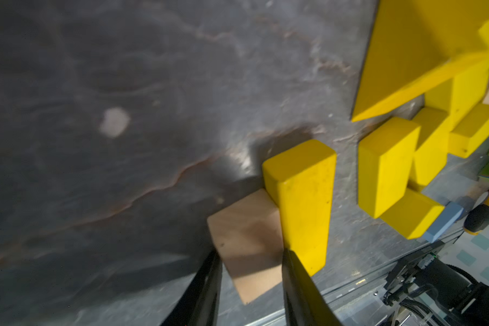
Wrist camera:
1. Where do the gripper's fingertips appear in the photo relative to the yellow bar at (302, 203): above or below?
In the photo, the gripper's fingertips are below the yellow bar at (302, 203).
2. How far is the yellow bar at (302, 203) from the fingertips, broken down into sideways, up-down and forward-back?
Estimate: 23 millimeters right, 36 millimeters up and 0 millimeters forward.
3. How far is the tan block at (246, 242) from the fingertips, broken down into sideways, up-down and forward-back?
Estimate: 1 millimeter left, 23 millimeters up and 8 millimeters back.
